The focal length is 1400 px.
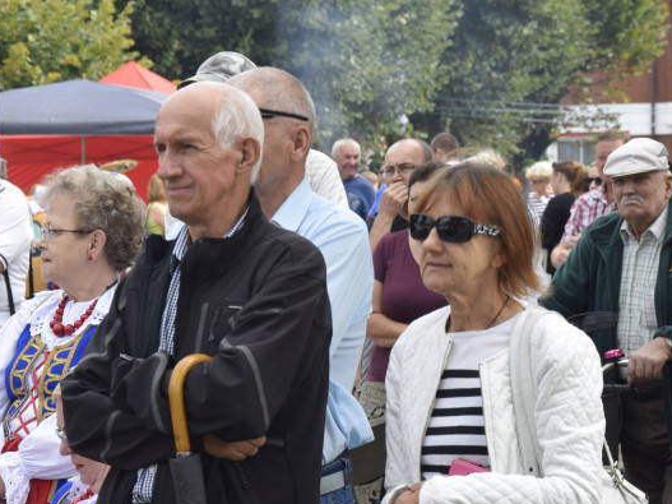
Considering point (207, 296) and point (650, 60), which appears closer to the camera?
point (207, 296)

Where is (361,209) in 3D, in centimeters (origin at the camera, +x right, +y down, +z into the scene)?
(18, -30, 992)

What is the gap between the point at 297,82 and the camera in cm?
358

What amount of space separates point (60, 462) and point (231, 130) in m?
1.61

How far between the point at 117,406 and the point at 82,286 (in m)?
1.65

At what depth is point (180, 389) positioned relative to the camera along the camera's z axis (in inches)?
105

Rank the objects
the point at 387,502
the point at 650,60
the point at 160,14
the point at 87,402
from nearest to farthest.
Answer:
the point at 87,402, the point at 387,502, the point at 160,14, the point at 650,60

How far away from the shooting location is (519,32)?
42412mm

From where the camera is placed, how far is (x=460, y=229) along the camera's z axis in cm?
336

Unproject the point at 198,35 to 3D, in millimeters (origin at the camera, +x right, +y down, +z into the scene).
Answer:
(-2889, -4542, 29436)

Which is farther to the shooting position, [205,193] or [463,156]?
[463,156]

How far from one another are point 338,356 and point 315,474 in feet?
1.86

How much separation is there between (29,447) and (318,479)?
147 centimetres

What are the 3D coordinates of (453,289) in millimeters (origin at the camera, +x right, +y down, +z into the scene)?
(284, 90, 3386)

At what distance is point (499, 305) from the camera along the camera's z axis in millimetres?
3444

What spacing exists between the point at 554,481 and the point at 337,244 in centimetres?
78

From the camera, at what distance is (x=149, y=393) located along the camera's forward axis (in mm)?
2692

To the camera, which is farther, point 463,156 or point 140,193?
point 140,193

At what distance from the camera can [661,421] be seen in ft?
18.6

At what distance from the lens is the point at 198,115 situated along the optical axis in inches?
114

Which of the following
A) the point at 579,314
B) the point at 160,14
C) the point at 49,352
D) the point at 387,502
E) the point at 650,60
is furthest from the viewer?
the point at 650,60

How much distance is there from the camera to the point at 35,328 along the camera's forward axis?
445 centimetres

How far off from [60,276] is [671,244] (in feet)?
8.22
